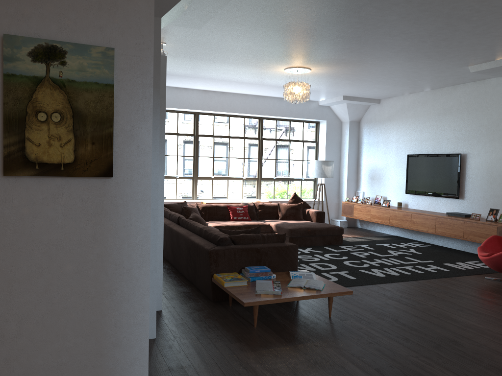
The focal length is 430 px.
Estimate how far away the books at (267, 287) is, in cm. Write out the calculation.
Edge pixels: (255, 287), (281, 288)
Real size: about 24.1 cm
Size in the image = sqrt((281 - 255)^2 + (288 - 287)^2) = 26 px
Depth = focal length * real size / size in the image = 430 * 24.1 / 26 = 398.6 cm
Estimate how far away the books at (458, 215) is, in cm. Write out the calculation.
Edge pixels: (446, 213), (471, 216)
Real size: about 44.5 cm
Size in the image = sqrt((471 - 446)^2 + (216 - 213)^2) = 25 px
Depth = focal length * real size / size in the image = 430 * 44.5 / 25 = 765.4 cm
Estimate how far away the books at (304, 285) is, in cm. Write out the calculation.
Edge pixels: (289, 282), (324, 286)
Real size: about 33.8 cm
Size in the image = sqrt((324 - 289)^2 + (286 - 282)^2) = 35 px
Depth = focal length * real size / size in the image = 430 * 33.8 / 35 = 415.3 cm
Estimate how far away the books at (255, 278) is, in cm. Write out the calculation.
Edge pixels: (241, 275), (275, 276)
Real size: about 35.6 cm
Size in the image = sqrt((275 - 241)^2 + (276 - 275)^2) = 34 px
Depth = focal length * real size / size in the image = 430 * 35.6 / 34 = 450.2 cm
